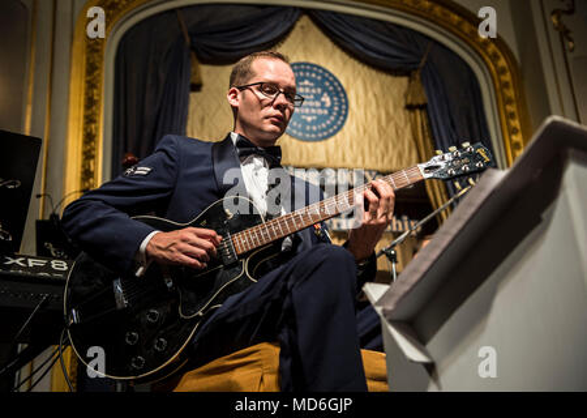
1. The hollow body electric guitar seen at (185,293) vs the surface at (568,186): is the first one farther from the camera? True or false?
true
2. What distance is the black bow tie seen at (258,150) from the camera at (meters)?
Looks like 2.09m.
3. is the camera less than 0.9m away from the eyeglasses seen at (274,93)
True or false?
false
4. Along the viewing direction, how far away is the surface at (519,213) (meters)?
1.37m, roughly.
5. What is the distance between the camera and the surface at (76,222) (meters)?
About 1.88m from the camera.
